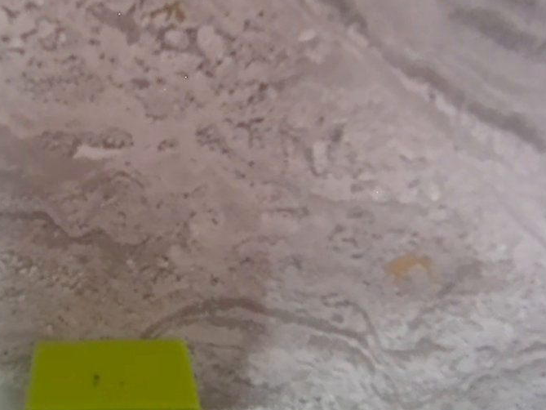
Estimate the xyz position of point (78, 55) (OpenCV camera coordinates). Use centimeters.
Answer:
(-3.3, -2.4, 8.9)

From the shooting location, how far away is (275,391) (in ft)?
0.42

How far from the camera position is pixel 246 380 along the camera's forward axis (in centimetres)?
12.4

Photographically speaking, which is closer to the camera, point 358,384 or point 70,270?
point 70,270

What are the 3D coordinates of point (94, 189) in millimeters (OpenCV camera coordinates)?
(-34, -3, 98)

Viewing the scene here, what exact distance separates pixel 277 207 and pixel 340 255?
0.057ft

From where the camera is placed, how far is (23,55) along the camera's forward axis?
8.6cm

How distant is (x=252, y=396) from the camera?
4.98 inches

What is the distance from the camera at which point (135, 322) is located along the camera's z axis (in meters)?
0.11

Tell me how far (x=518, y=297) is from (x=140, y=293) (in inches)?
3.18

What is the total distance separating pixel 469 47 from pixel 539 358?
0.234 feet

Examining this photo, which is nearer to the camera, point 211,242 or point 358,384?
point 211,242

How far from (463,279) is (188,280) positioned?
5.8 centimetres

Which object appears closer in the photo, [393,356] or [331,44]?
[331,44]

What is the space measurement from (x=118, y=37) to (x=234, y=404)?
0.08 metres

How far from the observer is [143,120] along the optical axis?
0.10m

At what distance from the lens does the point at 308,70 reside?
0.338ft

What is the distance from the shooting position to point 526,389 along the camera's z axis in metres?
0.15

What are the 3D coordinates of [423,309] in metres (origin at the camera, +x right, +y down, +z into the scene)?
(0.030, 0.021, 0.130)

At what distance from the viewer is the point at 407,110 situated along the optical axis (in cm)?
11.2
